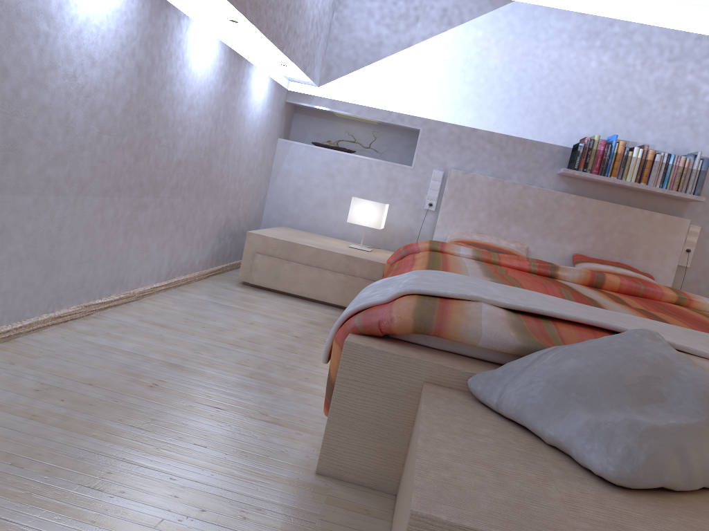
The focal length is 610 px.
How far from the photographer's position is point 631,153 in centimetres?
404

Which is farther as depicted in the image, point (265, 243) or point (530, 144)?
point (530, 144)

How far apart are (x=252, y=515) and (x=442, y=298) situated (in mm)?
734

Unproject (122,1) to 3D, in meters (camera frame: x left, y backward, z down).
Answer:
(0.84, -2.23, -0.96)

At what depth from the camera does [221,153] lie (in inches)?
139

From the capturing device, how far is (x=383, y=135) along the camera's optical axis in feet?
15.6

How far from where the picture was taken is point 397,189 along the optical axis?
4.48 meters

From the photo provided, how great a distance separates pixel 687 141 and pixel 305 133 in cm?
273

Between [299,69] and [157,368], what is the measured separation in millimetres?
2455

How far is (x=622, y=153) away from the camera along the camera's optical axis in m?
4.04

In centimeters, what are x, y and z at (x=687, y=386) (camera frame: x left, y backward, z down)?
(-71, -132, 26)

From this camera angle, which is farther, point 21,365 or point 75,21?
point 75,21

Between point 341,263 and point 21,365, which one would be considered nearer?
point 21,365

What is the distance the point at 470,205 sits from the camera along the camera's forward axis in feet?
14.2

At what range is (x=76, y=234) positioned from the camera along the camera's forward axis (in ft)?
7.49

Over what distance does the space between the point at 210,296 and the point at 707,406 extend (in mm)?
2470

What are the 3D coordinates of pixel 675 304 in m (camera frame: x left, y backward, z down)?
(-1.69, -3.23, 0.21)

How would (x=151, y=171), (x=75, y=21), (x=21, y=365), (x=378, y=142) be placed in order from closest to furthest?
1. (x=21, y=365)
2. (x=75, y=21)
3. (x=151, y=171)
4. (x=378, y=142)

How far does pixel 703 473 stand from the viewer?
3.86ft

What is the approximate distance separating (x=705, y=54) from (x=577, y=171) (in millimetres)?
1171

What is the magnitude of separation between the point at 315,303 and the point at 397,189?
126 cm

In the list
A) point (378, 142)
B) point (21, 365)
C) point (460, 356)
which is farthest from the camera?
point (378, 142)

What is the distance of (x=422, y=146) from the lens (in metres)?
4.42
